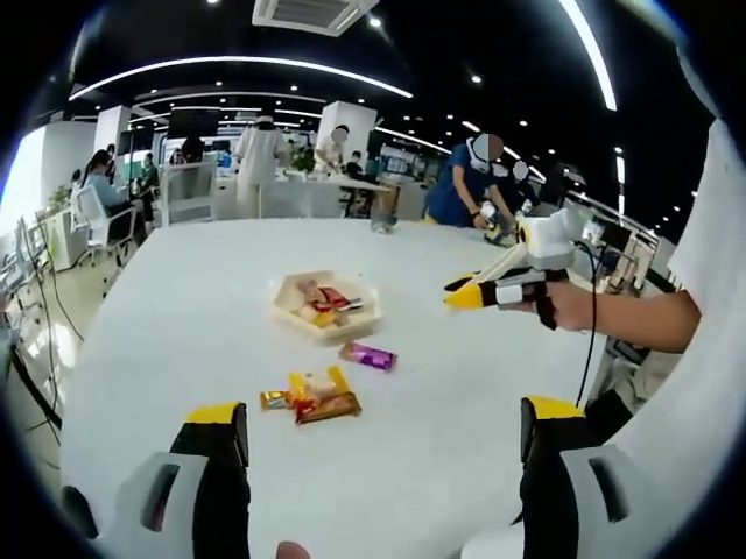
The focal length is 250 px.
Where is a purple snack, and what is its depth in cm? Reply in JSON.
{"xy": [353, 352], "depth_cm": 37.4}
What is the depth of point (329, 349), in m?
0.384
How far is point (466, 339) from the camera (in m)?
0.480
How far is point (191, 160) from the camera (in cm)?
119.6
